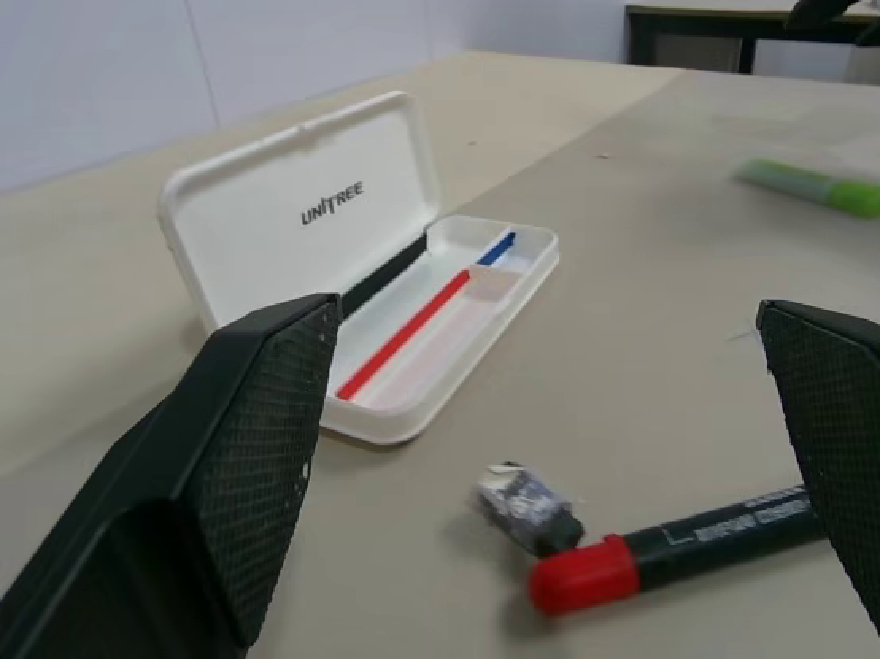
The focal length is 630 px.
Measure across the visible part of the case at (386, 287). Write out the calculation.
Physical span ≈ 13.5 cm
Edge pixels: (240, 148), (471, 368)
Span in the image = √((471 − 240)² + (368 − 148)²) = 319 px
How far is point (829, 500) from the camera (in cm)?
8.1
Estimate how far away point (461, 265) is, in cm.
38.3
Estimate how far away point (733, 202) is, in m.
0.46
